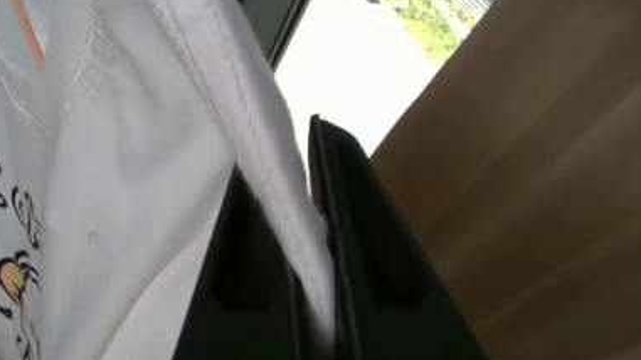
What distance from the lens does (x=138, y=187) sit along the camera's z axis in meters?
0.141

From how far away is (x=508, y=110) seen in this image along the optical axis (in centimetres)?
69.4

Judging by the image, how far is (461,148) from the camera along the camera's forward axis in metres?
0.762

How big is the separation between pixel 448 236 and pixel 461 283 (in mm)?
66

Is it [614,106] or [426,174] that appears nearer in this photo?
[614,106]

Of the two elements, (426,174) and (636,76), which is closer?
(636,76)

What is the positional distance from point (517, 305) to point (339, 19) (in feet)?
2.493

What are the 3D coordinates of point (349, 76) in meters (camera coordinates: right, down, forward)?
(0.064, -0.240, 1.270)

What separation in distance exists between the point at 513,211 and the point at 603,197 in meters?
0.101

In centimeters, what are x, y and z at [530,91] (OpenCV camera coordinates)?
(24.4, -10.4, 66.5)

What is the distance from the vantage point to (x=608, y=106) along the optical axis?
59.2 centimetres

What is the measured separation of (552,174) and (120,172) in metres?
0.592

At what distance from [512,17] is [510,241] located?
27.1cm

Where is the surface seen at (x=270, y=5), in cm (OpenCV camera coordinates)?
(-12.2, -41.8, 129.0)

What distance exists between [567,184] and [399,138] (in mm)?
245

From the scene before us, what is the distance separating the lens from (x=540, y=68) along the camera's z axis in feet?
2.114

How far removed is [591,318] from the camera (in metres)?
0.656

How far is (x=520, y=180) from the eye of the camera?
686 mm

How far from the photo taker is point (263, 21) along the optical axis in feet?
4.320

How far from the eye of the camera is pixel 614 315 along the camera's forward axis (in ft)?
2.074
